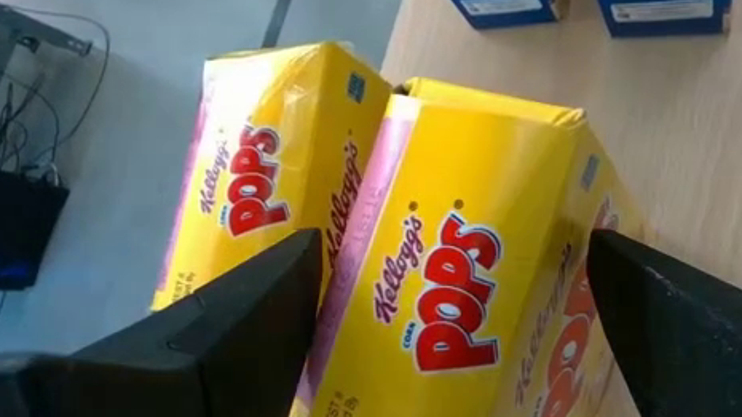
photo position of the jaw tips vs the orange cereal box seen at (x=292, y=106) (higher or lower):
lower
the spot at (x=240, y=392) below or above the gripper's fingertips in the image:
below
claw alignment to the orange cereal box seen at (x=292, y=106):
left by 3.8 cm; up by 2.7 cm
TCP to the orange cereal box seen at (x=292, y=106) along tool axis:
1.9 cm
